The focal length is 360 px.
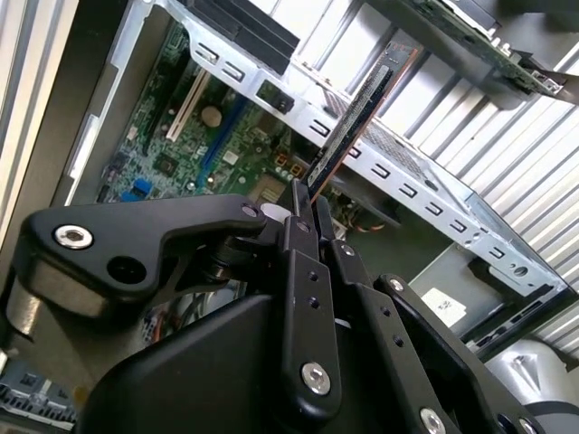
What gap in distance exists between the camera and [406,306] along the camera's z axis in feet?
0.350

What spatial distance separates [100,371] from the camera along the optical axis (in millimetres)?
60

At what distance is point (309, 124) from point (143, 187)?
0.840ft

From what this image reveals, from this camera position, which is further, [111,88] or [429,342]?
[111,88]

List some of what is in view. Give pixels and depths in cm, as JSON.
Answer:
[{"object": "broad rounded link", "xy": [137, 248], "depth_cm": 7.2}, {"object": "silver bolt", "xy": [72, 238], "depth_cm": 6.6}, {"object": "bright silver screw", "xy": [314, 379], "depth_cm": 6.3}]

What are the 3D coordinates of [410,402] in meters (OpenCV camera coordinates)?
(0.022, 0.034, 0.065)

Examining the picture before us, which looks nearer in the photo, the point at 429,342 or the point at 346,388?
the point at 346,388

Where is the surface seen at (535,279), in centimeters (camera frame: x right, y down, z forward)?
(17.3, 4.5, 24.9)

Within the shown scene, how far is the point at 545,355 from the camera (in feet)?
1.646

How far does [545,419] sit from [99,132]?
54.7cm

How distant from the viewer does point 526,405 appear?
1.440ft

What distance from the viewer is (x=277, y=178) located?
0.383m

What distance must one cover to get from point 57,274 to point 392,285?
9.1cm

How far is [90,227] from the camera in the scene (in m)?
0.071

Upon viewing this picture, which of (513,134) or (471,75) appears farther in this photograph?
(513,134)

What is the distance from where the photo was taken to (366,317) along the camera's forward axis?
0.087 meters

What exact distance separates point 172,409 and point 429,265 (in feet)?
0.790

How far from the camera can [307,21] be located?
31.8 cm
